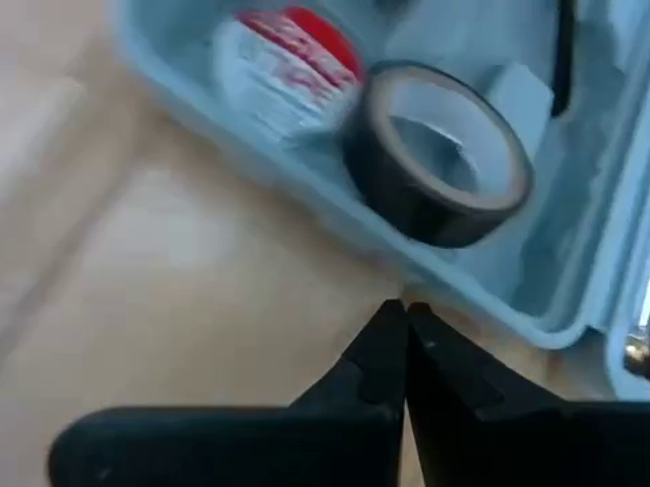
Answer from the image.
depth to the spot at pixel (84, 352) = 0.095 m
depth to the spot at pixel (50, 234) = 0.097 m
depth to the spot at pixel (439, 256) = 0.105 m
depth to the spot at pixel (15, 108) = 0.100 m
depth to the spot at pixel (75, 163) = 0.101 m
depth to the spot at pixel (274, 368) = 0.107 m
